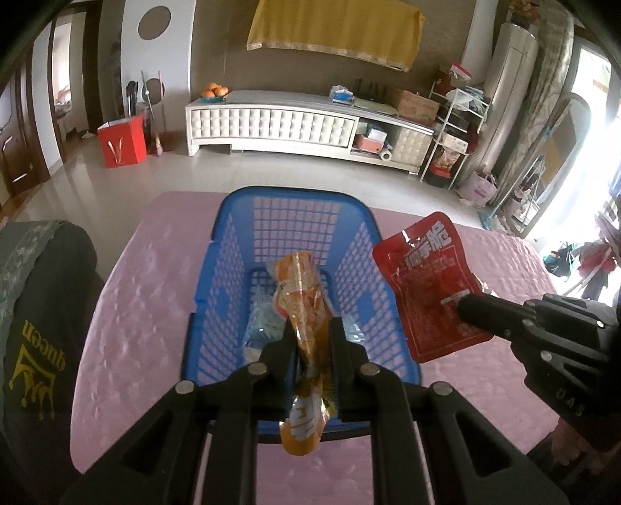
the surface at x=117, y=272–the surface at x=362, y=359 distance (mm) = 404
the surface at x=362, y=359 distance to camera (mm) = 84
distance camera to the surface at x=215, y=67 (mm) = 1193
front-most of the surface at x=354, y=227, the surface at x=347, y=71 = surface at x=354, y=227
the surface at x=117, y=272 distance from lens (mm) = 294
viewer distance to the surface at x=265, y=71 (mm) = 1274
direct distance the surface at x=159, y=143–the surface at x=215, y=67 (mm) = 707
